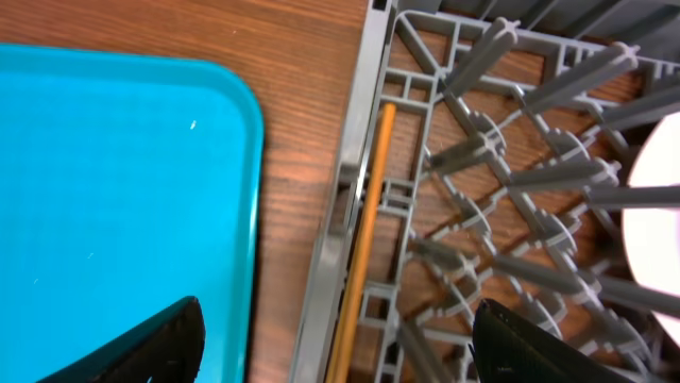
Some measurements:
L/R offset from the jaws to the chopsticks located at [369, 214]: Right by 1.9 centimetres
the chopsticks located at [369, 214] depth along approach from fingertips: 11.0 centimetres
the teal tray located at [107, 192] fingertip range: 21.8 centimetres
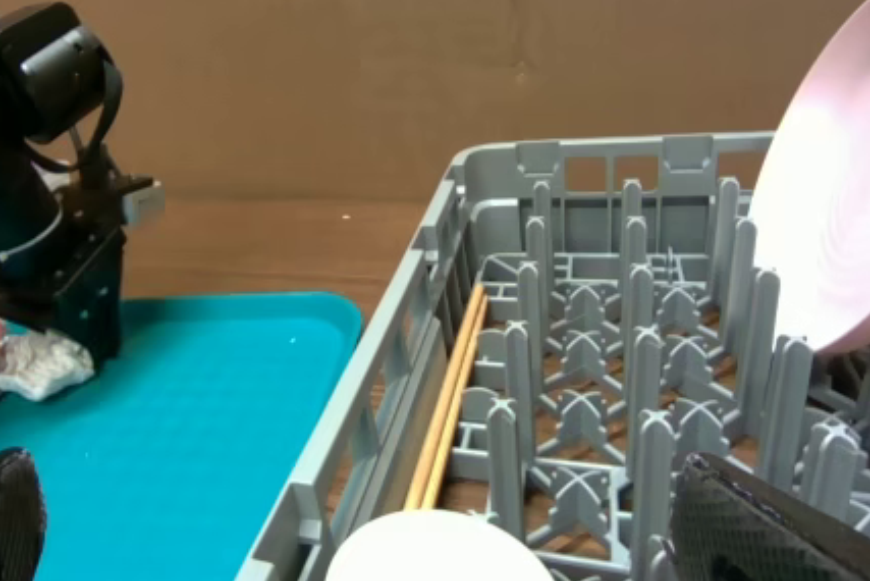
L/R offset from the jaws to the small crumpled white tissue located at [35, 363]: Left by 21.9 centimetres
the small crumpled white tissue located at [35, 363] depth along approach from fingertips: 30.0 centimetres
